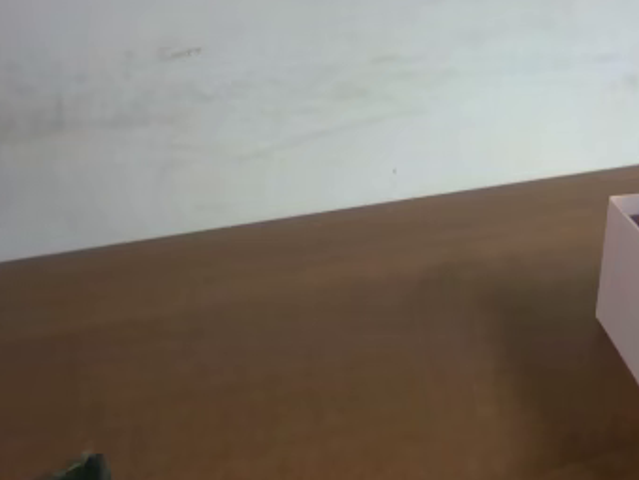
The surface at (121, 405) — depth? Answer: 40.1 centimeters
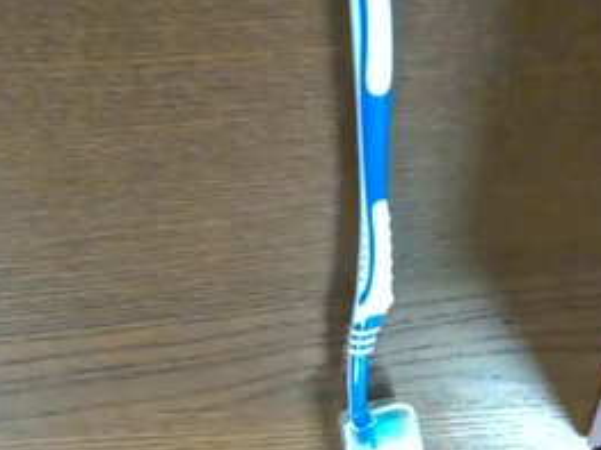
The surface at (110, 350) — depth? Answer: 23.3 centimeters
